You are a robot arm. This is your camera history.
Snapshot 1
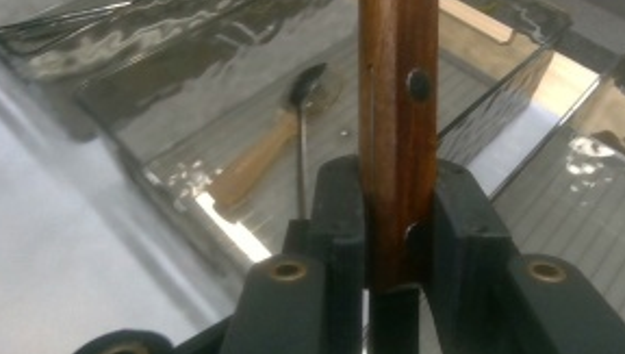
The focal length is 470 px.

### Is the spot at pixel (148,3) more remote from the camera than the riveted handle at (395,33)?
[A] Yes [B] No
A

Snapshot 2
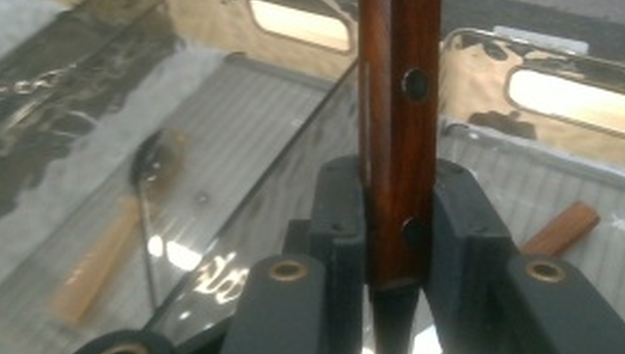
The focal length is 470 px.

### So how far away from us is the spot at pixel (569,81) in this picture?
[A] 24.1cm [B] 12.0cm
A

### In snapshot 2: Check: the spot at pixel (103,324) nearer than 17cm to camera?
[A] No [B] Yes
A

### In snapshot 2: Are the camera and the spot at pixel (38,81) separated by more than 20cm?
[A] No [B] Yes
B

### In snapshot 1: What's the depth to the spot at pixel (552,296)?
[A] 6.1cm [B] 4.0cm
A

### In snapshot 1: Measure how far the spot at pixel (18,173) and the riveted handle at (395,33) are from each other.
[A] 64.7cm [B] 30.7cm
B

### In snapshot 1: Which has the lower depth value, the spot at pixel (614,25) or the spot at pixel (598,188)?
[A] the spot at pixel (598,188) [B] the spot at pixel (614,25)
A

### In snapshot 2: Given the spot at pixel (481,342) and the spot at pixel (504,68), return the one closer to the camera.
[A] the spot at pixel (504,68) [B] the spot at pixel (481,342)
B

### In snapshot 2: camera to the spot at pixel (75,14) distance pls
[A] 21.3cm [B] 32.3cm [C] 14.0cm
B

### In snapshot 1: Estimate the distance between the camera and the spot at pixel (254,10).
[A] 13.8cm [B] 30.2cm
B

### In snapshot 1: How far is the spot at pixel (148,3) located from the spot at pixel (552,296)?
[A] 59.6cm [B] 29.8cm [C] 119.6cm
B

